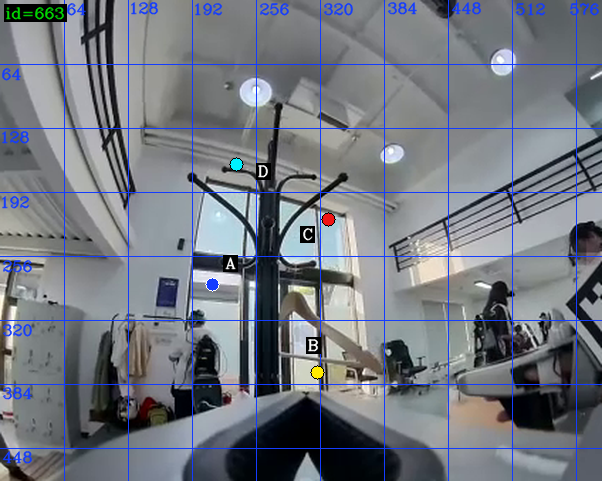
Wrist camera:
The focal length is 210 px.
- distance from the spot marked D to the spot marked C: 2.27 metres
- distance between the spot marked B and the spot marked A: 2.30 metres
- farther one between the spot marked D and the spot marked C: the spot marked C
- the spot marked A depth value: 3.12 metres
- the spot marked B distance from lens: 3.19 metres
